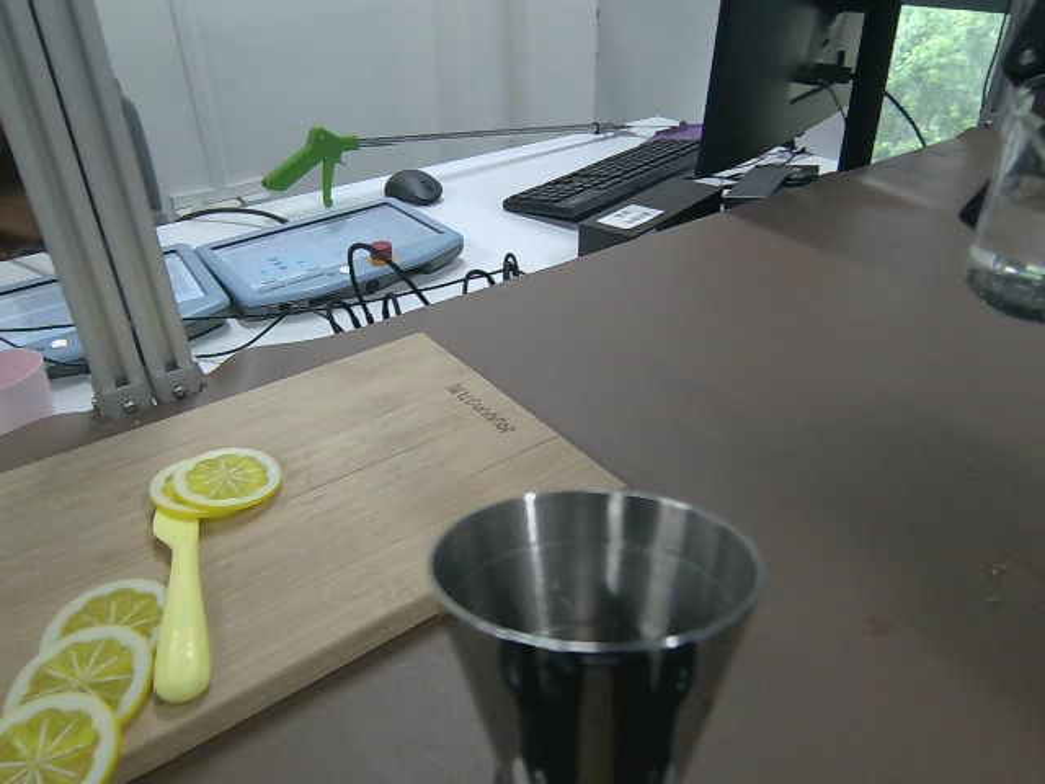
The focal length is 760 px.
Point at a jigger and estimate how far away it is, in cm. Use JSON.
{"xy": [596, 605], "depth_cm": 17.5}
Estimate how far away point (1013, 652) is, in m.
0.351
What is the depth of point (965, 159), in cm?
101.8
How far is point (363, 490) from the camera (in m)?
0.432
